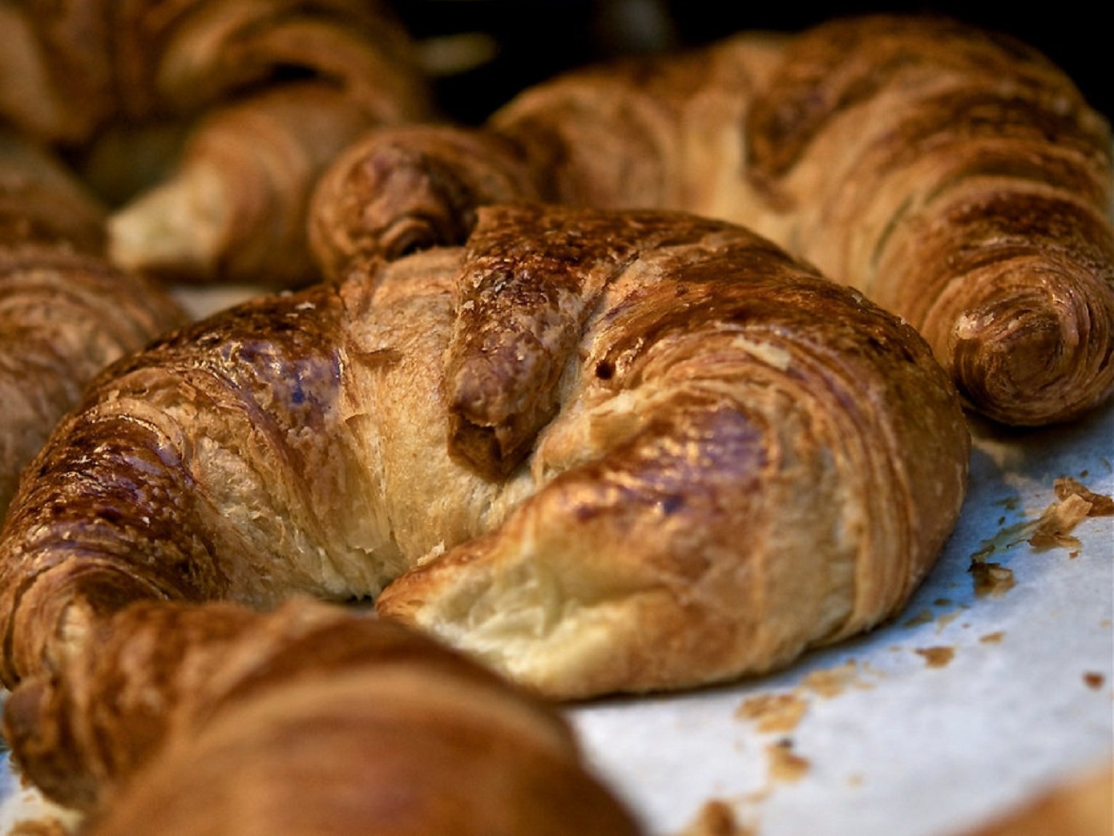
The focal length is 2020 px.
Prompt: Length of the straight line joining the curved croissant end at pixel [294, 732] and the croissant at pixel [507, 457], in cm? No need to be exact.
Response: about 8 centimeters

Prompt: How far does the croissant at pixel [507, 457] lie from the point of view of this shot, in cm? No need to be exact.
Response: about 29 centimeters

Prompt: Depth reading at the curved croissant end at pixel [294, 732], in cm? No need to be exact.
Response: about 22 centimeters

Prompt: Ranking the point at [418, 535] and the point at [417, 219] by distance from the camera, which comes out farther?
Response: the point at [417, 219]

